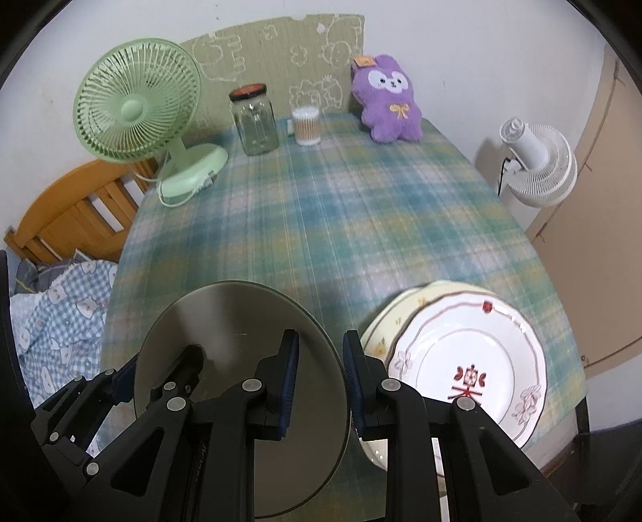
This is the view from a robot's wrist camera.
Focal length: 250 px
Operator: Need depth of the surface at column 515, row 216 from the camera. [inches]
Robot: 39.5
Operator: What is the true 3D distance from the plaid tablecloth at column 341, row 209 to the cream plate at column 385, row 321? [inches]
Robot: 7.7
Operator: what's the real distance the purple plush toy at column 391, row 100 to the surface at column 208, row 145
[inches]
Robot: 16.1
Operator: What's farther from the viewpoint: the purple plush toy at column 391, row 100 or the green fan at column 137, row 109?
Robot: purple plush toy
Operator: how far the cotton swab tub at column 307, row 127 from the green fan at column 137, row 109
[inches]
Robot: 12.4
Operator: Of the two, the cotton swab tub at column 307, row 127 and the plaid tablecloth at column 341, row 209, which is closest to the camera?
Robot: plaid tablecloth
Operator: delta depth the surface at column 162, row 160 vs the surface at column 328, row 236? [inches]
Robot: 7.3
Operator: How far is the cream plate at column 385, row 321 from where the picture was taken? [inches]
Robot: 8.7
